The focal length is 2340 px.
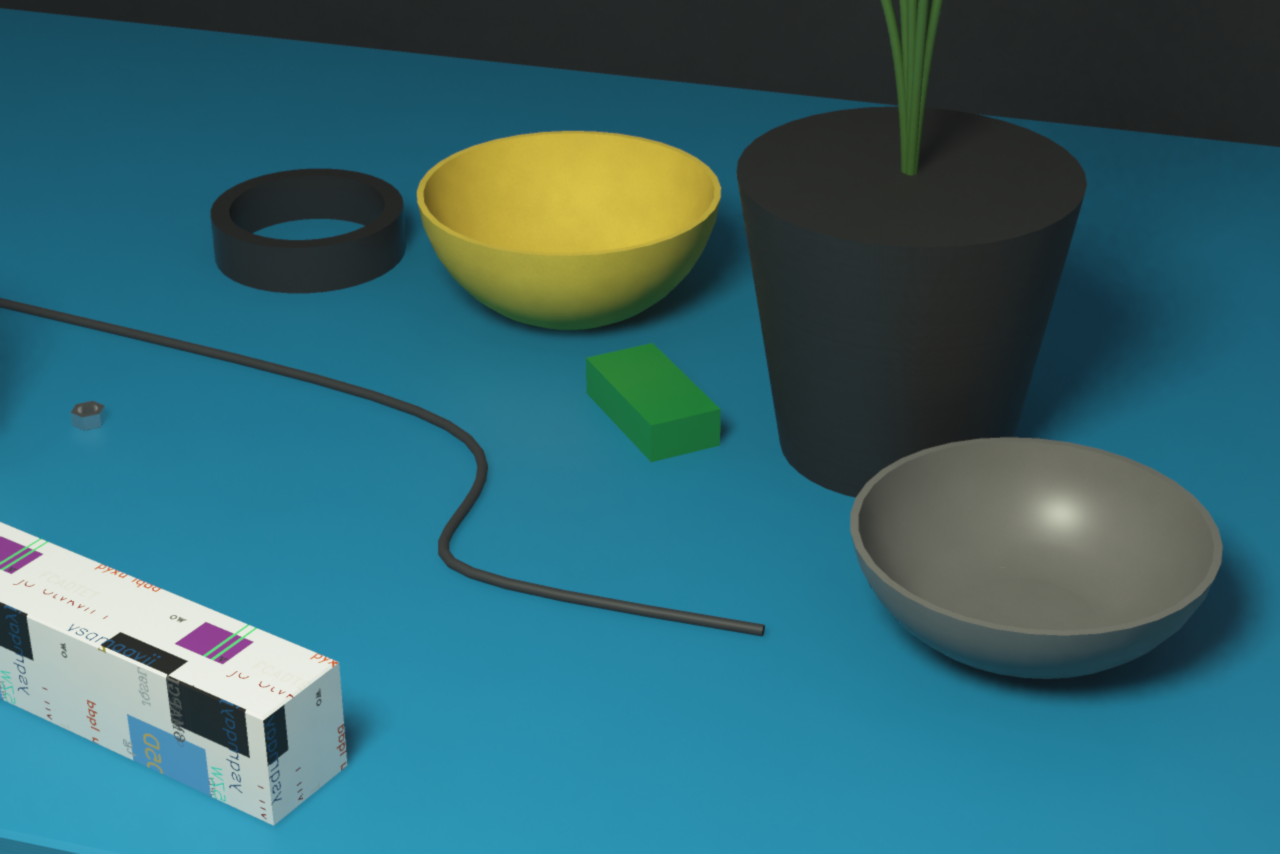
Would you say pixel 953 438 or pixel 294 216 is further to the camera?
pixel 294 216

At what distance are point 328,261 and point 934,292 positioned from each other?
0.35m

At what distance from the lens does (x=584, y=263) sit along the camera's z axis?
1024 mm

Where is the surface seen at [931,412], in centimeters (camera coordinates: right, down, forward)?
(11.5, -0.6, 92.1)

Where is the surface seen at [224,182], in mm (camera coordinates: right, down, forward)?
(-219, -129, 1231)

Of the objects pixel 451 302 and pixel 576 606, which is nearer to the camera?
pixel 576 606

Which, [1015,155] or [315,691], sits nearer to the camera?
[315,691]

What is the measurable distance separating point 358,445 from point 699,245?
0.18 metres

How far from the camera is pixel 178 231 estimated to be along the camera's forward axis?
1.18 meters

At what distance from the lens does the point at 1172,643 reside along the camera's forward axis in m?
0.86

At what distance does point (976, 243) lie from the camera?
87.3cm

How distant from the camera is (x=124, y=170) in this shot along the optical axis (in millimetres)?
1245

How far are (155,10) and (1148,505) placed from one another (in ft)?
2.58

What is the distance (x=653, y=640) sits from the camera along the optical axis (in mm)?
867

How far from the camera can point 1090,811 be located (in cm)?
78.1

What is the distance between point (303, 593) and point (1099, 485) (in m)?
0.31

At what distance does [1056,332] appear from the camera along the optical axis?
1.08 meters
